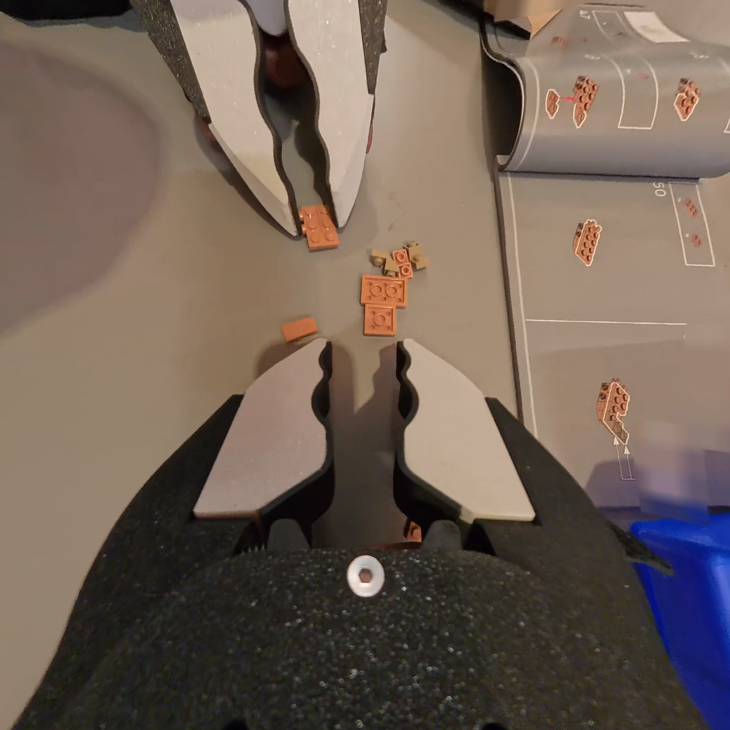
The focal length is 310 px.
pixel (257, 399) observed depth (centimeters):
9.2
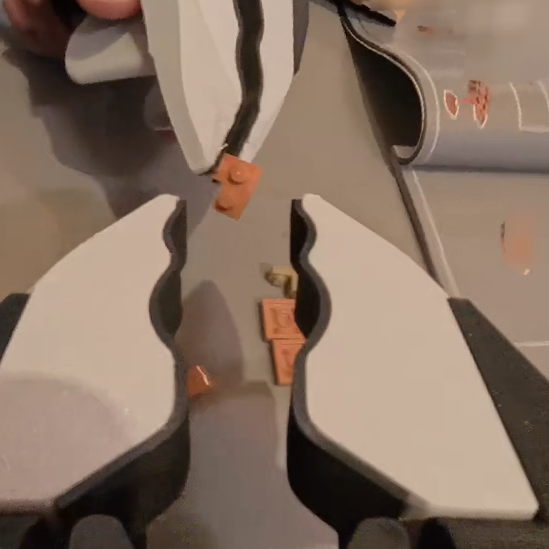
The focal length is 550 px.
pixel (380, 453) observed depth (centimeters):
7.1
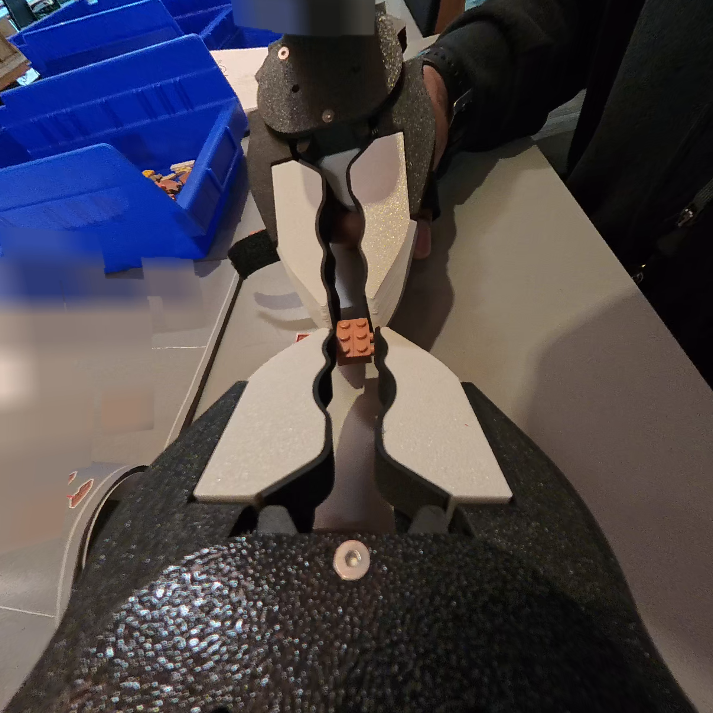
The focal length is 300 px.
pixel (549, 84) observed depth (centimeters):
24.2
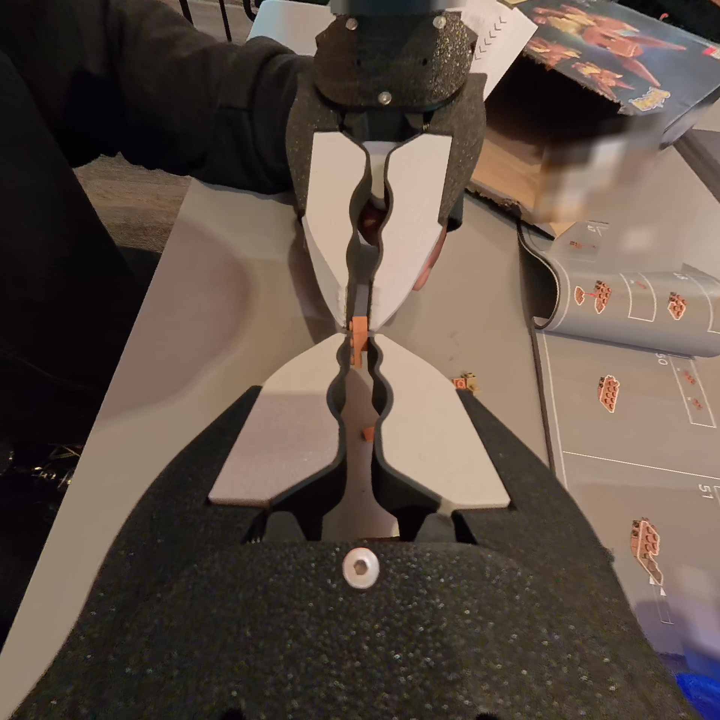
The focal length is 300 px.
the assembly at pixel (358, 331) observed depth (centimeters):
13.9
